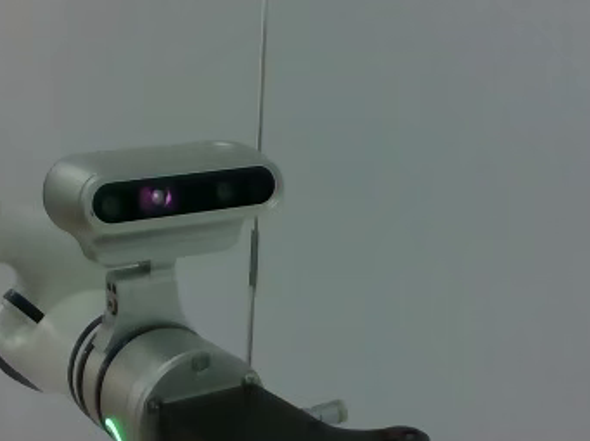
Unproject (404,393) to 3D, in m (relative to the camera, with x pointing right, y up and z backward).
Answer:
(0.085, -0.135, -0.814)

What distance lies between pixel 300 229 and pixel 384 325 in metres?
0.101

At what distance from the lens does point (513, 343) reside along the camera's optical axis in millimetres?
818

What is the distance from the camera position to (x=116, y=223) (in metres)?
0.396

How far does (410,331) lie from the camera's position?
80.9 centimetres

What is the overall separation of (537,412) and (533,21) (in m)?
0.301

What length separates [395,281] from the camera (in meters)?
0.802

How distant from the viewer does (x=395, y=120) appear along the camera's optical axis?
0.786 metres

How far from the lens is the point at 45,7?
747mm

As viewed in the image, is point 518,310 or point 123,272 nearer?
point 123,272

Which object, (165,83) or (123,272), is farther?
(165,83)

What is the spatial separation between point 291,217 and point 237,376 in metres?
0.370

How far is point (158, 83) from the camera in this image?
2.504 ft

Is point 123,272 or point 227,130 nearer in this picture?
point 123,272

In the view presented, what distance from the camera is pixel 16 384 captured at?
78.0cm

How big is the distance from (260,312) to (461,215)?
0.169 m

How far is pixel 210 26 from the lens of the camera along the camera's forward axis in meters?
0.762

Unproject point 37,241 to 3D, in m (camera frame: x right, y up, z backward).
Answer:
(-0.124, -0.010, -0.503)

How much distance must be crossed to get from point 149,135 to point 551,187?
30.5cm

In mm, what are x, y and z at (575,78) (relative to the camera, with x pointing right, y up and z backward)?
(208, 105, -797)

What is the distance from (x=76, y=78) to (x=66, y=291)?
29.0 cm
